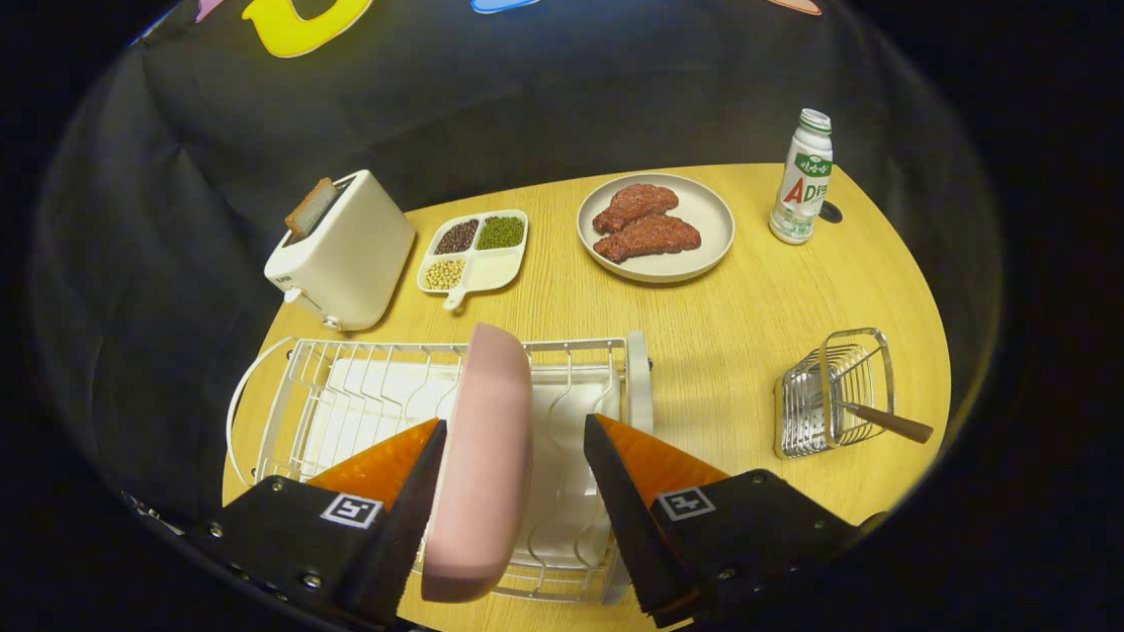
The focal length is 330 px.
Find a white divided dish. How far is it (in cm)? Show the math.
Position in the image: (473, 257)
Endpoints: (417, 282), (527, 228)
Size in the image = sqrt((527 - 417)^2 + (282 - 228)^2) = 123 px
Physical size: about 16.9 cm
Depth = focal length * physical size / size in the image = 330 * 16.9 / 123 = 45.3 cm
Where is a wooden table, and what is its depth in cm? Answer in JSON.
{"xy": [740, 320], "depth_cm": 27.1}
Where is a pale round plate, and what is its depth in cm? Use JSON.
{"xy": [656, 227], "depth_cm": 36.2}
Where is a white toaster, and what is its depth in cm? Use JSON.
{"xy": [345, 255], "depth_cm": 35.8}
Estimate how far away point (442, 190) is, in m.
0.571
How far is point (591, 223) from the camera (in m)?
0.407
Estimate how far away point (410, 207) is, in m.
0.607
